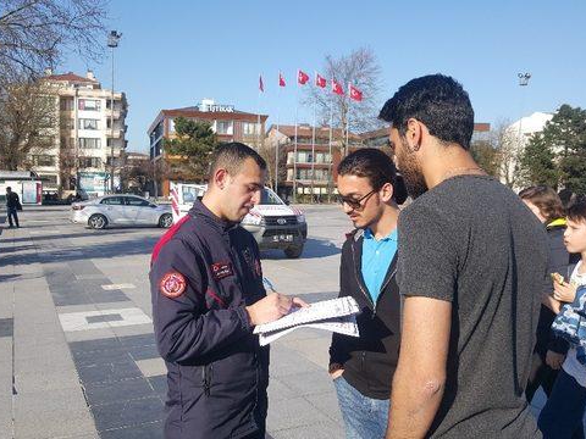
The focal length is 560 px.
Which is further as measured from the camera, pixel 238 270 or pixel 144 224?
pixel 144 224

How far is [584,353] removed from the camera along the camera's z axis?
297cm

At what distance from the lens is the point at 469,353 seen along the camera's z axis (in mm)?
1532

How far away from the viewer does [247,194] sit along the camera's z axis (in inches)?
97.2

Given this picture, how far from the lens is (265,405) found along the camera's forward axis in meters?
2.44

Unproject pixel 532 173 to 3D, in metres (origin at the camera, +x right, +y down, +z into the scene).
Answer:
(25.25, -4.82, 58.34)

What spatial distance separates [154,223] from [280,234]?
12.3 m

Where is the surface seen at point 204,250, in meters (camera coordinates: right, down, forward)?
(-0.35, 0.12, 2.23)

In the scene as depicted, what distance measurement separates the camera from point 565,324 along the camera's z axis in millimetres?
2906

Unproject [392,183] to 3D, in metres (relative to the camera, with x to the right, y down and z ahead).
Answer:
(0.48, -0.17, 2.69)

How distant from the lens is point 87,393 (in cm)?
487

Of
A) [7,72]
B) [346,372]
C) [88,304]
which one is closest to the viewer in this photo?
[346,372]

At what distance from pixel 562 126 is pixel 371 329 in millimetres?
66836

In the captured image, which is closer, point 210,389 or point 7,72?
point 210,389

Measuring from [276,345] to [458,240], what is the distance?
5179 millimetres

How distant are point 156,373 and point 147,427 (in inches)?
48.6

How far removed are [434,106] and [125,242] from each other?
1813 cm

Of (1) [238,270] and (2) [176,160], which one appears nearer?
(1) [238,270]

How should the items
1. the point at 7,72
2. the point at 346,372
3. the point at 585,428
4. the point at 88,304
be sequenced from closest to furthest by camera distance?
the point at 346,372 → the point at 585,428 → the point at 88,304 → the point at 7,72

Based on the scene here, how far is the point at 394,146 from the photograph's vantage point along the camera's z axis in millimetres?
1828

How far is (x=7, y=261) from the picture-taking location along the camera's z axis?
13.7m

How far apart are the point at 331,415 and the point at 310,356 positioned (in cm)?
160

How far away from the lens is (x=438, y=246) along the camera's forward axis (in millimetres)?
1447
